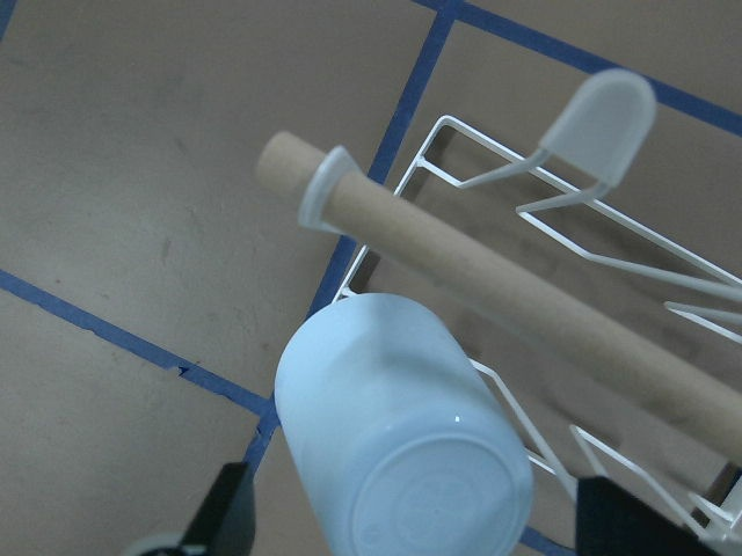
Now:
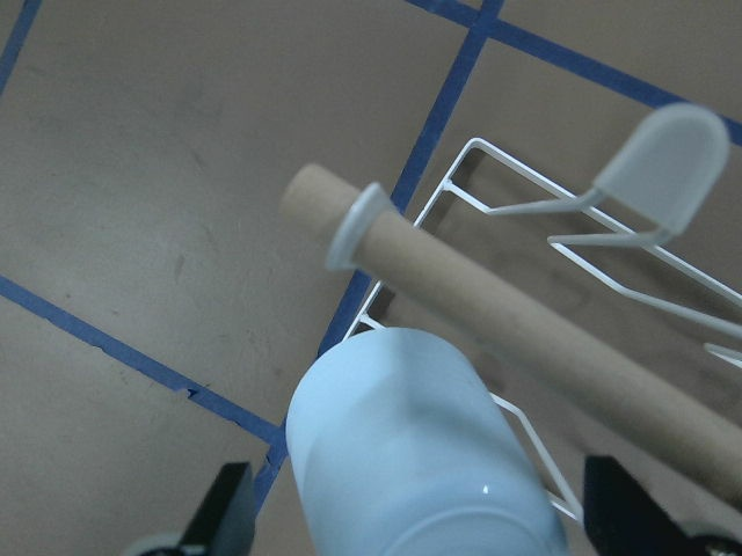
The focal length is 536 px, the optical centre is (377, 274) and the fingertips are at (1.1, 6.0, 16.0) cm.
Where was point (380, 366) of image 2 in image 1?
[358, 325]
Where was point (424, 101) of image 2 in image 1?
[397, 82]
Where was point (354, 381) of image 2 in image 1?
[334, 339]
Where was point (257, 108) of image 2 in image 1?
[236, 92]
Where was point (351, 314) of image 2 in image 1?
[334, 288]
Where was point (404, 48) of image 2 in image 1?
[375, 31]
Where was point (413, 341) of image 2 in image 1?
[387, 303]
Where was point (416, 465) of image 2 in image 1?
[390, 403]
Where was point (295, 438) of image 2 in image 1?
[282, 398]
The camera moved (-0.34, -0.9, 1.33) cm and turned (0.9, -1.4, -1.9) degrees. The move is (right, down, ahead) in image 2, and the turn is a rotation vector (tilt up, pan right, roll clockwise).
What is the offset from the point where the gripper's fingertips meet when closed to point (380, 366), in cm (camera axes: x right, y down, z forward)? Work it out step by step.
Same point in image 1: (358, 325)
Lens distortion: small
Without the rotation = (358, 325) rotated by (-0.9, 1.4, 1.9) degrees = (369, 333)
Disparity in y = 333 - 366 = -33 px
Pixels from centre = 333 - 274 = 59 px
Depth = (focal length · move down - pixels from centre · move ahead) / disparity = (536 · (-0.9) - 59 · 1.33) / (-33) = (-482.4 - 78.47) / (-33) = -560.87 / (-33) = 17.0 cm
Right of the camera = (x - centre x) · depth / focal length = (380 - 377) · 17.0 / 536 = 0.1 cm
Down from the camera = (y - centre y) · depth / focal length = (366 - 274) · 17.0 / 536 = 2.9 cm
From the fingertips = (right, down, depth) - fingertips = (0.1, 2.9, 17.0) - (1.1, 6.0, 16.0) = (-1.0, -3.1, 1.0) cm
Is that point where the fingertips would close? no
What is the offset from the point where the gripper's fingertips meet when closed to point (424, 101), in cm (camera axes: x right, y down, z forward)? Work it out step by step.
Same point in image 1: (397, 82)
Lens distortion: small
Without the rotation = (397, 82) rotated by (-0.9, 1.4, 1.9) degrees = (416, 92)
Disparity in y = 92 - 101 = -9 px, too small to triangulate
Depth ≈ 27.5 cm
Right of the camera = (x - centre x) · depth / focal length = (424 - 377) · 27.5 / 536 = 2.4 cm
Down from the camera = (y - centre y) · depth / focal length = (101 - 274) · 27.5 / 536 = -8.9 cm
From the fingertips = (right, down, depth) - fingertips = (2.4, -8.9, 27.5) - (1.1, 6.0, 16.0) = (1.3, -14.9, 11.5) cm
Is that point where the fingertips would close? no
